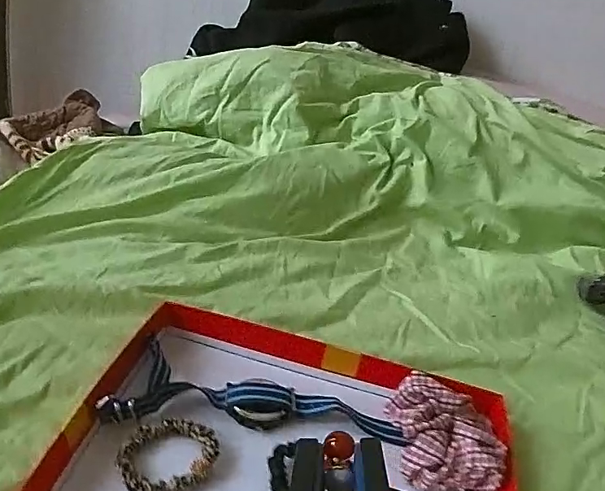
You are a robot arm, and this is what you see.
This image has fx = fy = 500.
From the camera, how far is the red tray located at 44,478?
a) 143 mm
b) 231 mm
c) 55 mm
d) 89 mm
b) 231 mm
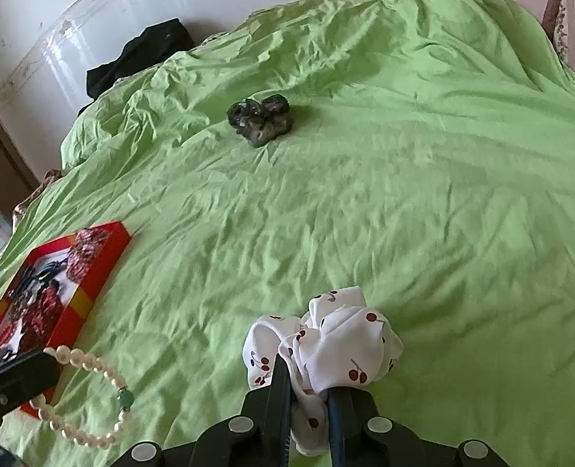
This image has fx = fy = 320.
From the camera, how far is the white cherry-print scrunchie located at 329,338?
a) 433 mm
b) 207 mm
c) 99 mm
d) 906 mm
c) 99 mm
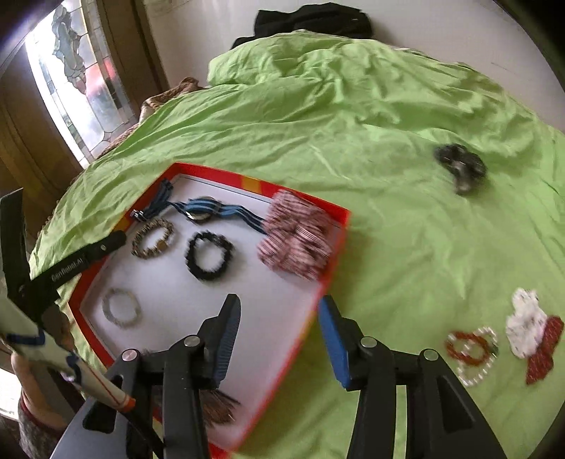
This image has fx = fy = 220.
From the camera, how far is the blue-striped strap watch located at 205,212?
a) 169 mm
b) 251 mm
b) 251 mm
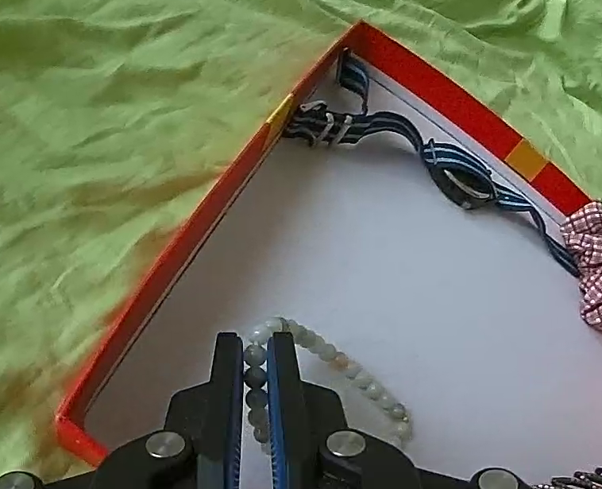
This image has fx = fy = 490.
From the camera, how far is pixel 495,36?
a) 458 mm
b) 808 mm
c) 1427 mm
a) 458 mm
